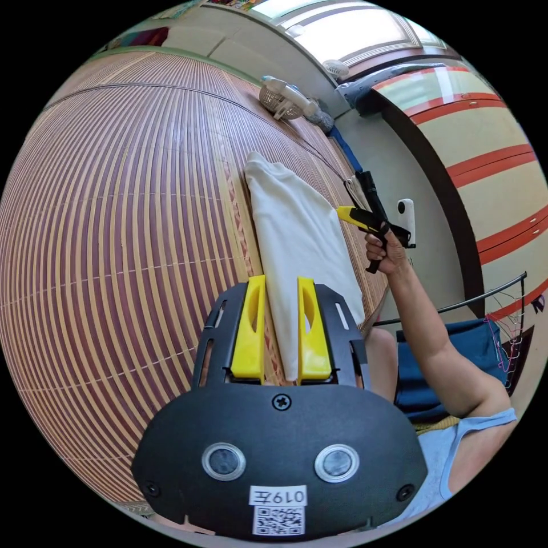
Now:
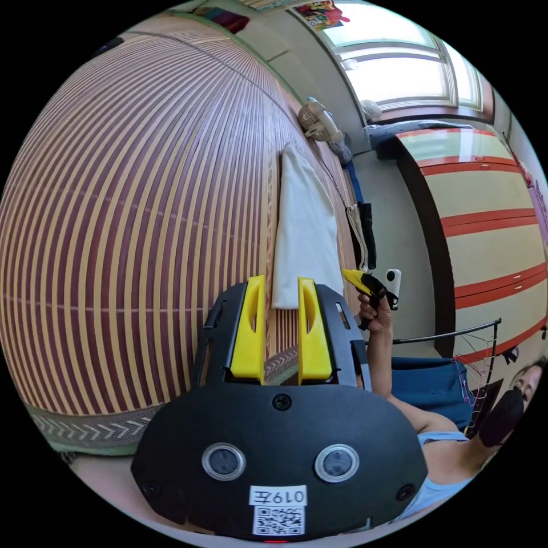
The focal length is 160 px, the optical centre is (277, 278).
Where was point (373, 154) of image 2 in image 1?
[354, 113]
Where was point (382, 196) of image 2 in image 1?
[379, 155]
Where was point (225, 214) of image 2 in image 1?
[190, 319]
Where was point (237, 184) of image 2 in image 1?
[191, 266]
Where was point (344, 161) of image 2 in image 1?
[327, 129]
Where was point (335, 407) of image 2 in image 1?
on the gripper
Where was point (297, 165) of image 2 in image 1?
[269, 180]
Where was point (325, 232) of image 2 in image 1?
[326, 240]
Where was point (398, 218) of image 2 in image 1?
[401, 175]
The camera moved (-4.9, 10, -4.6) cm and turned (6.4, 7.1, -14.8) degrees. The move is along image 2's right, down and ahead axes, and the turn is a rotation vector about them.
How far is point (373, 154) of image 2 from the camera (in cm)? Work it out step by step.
Match in image 1: (354, 113)
Lens distortion: too large to triangulate
Depth ≈ 147.7 cm
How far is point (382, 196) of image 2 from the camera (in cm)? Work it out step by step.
Match in image 1: (379, 155)
Lens distortion: too large to triangulate
Depth ≈ 146.1 cm
